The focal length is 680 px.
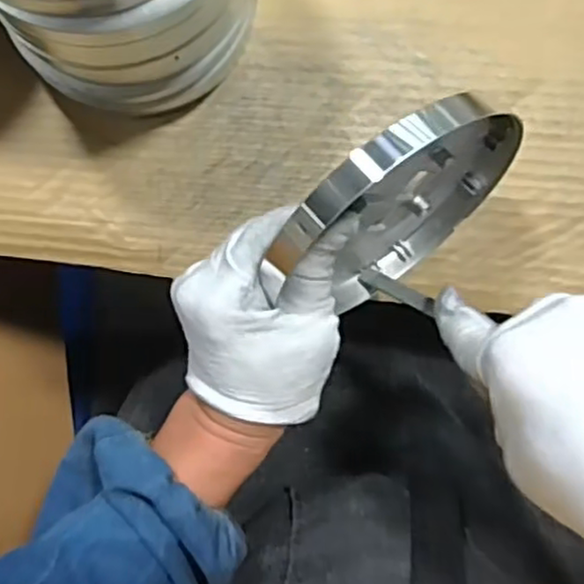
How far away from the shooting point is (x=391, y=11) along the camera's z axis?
384 millimetres

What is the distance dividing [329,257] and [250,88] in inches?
4.99

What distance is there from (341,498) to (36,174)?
254 mm

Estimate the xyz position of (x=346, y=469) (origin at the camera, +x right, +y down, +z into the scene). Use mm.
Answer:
(29, 107, 449)

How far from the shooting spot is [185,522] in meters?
0.31

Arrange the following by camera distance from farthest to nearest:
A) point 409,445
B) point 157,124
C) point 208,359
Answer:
point 409,445 → point 157,124 → point 208,359

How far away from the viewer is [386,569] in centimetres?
37.7

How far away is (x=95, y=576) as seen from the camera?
0.31m

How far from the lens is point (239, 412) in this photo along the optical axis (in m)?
0.32

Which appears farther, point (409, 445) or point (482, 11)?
point (409, 445)

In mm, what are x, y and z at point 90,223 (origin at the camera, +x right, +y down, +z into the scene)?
(-120, -41, 384)

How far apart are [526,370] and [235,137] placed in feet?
0.68

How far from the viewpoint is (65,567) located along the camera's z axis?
0.31m

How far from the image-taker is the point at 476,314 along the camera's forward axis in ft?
1.04

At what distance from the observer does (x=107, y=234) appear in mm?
386

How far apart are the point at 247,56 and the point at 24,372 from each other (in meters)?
0.37

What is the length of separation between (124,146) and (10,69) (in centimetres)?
8.4

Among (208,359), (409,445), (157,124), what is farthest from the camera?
(409,445)

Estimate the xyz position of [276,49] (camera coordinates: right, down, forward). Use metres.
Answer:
(-0.010, -0.139, 0.381)

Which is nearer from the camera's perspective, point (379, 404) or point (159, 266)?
point (159, 266)

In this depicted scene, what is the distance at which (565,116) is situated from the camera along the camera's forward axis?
39.1 cm

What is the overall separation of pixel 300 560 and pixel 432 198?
0.662 ft
